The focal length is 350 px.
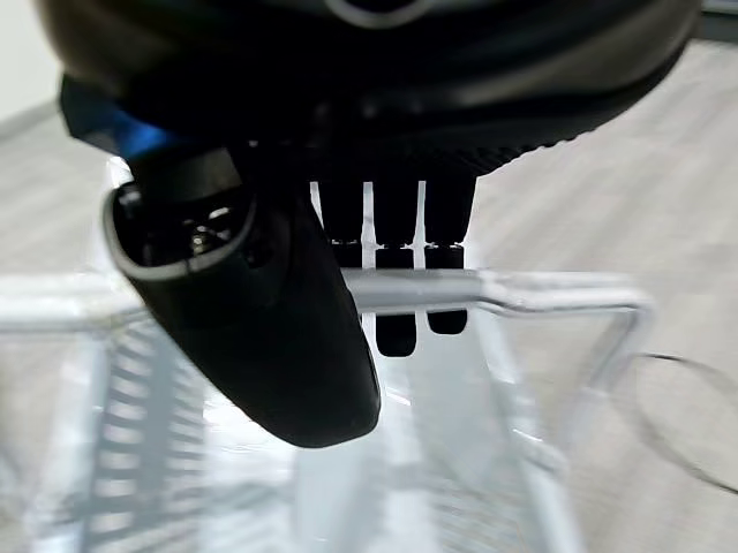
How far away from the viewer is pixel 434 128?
5.3 centimetres

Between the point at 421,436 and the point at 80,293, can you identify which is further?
the point at 421,436

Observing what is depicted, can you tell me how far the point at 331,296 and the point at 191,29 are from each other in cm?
4.6

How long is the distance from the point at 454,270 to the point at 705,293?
93.5 cm

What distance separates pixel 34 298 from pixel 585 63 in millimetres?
161

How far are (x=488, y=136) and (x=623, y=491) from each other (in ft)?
2.287

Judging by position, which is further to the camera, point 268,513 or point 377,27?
point 268,513

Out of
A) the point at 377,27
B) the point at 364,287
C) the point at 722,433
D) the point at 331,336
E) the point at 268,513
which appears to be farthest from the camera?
the point at 722,433

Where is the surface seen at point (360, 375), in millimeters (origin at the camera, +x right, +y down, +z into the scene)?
(-2, 21, 82)

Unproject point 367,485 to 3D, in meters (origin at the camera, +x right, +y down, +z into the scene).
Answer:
(0.000, 0.169, 0.297)

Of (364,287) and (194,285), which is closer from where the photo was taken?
(194,285)

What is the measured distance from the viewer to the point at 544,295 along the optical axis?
138 mm

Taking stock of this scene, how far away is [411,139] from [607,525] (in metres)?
0.685

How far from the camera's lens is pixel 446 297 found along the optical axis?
0.102m

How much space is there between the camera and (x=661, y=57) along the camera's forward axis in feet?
0.158

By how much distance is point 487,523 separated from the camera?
0.856ft

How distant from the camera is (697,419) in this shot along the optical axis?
1.893 feet

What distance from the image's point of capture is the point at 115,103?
5.1cm

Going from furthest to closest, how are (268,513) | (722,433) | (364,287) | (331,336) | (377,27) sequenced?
1. (722,433)
2. (268,513)
3. (364,287)
4. (331,336)
5. (377,27)

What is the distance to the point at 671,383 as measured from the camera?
0.625m

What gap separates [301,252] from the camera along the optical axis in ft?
0.208

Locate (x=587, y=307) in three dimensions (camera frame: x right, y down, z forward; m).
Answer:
(0.123, 0.011, 0.195)

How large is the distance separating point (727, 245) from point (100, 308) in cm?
116.5
